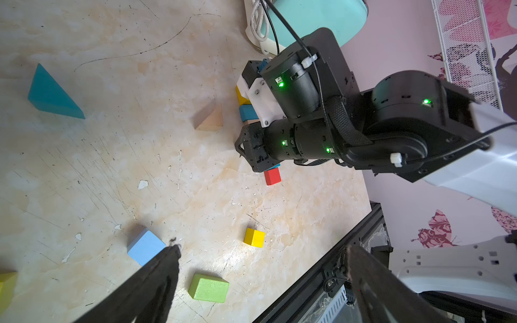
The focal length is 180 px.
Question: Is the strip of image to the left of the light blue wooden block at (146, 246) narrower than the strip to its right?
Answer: yes

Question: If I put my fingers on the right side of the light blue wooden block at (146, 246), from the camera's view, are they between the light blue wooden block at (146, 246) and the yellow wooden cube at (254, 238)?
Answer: yes

